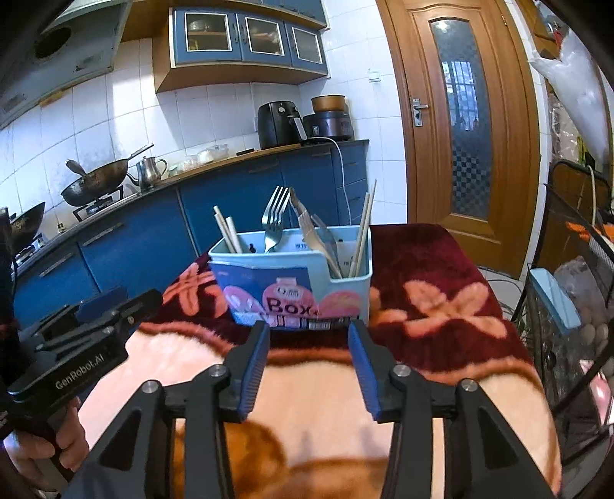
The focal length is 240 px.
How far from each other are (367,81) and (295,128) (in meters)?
0.645

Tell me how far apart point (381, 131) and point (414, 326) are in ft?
4.746

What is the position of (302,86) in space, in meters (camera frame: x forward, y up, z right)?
(1.431, 1.396, -0.039)

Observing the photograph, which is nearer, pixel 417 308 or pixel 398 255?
pixel 417 308

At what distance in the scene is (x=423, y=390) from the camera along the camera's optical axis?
0.206ft

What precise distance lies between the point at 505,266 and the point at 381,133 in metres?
1.171

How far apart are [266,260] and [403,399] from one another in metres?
0.199

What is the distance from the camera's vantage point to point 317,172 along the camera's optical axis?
1.144 m

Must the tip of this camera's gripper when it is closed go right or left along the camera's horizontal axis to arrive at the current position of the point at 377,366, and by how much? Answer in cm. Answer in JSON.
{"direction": "right", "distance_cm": 2.5}

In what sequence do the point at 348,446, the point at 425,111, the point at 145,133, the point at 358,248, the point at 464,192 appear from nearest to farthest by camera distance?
the point at 348,446 → the point at 358,248 → the point at 145,133 → the point at 425,111 → the point at 464,192

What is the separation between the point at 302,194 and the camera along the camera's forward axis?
1104mm

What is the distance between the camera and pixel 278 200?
29.5 centimetres

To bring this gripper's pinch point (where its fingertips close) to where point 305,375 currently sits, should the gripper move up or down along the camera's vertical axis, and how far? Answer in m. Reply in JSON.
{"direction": "down", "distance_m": 0.078}

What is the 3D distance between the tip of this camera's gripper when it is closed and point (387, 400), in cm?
6.9

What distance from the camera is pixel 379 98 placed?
1168 millimetres

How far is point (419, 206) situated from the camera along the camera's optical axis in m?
1.386

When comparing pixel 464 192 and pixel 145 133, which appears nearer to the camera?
pixel 145 133

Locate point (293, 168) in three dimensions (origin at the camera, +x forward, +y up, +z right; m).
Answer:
(1.020, 0.453, -0.064)

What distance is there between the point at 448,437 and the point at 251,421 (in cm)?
19.1

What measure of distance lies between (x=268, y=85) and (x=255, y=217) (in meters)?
1.112

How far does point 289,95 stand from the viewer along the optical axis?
4.692 ft

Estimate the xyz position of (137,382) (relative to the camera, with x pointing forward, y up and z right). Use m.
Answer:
(0.229, -0.157, -0.231)

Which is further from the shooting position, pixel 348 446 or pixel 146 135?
pixel 146 135

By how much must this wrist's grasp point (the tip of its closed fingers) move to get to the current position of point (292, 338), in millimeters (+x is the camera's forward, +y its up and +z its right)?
(151, -52, -20)

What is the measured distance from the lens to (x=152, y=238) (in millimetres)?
638

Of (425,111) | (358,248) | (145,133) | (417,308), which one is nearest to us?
(358,248)

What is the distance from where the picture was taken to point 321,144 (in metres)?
1.189
